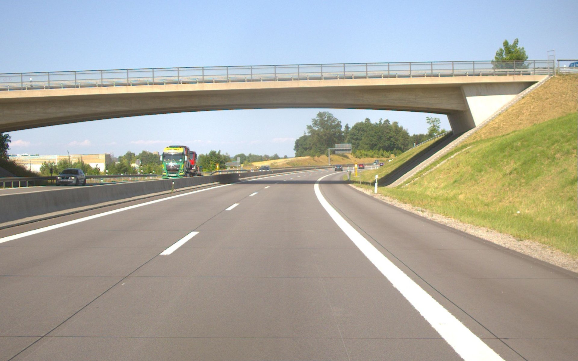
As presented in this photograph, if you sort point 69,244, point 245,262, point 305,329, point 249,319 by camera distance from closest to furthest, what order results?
point 305,329, point 249,319, point 245,262, point 69,244

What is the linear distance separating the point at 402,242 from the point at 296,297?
8756 mm

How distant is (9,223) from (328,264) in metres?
10.9

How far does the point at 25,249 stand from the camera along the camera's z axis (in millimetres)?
17916

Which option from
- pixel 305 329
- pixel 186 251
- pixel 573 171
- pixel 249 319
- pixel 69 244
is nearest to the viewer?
pixel 305 329

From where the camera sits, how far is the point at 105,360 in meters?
8.02

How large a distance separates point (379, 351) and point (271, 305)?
285 cm

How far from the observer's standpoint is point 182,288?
12610 mm

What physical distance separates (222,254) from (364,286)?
4.86 m

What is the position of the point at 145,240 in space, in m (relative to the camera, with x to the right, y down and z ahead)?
(-2.80, 1.25, 20.39)

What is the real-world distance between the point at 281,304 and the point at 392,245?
8.60m

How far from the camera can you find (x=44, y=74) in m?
76.2

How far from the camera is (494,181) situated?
168 feet

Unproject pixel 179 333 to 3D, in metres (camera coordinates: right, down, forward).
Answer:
(-0.99, 1.44, 9.54)

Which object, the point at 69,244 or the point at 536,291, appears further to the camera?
the point at 69,244

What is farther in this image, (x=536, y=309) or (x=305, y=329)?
(x=536, y=309)

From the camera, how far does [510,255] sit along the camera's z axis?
17.7 m

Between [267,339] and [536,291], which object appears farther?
[536,291]

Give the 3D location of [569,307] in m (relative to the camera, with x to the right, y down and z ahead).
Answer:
(3.08, 1.42, 11.25)

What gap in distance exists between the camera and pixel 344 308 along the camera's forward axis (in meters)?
11.0

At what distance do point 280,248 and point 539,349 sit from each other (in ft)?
33.9

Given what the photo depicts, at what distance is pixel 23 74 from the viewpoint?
75.9 metres

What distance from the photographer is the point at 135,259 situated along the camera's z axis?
16423 millimetres
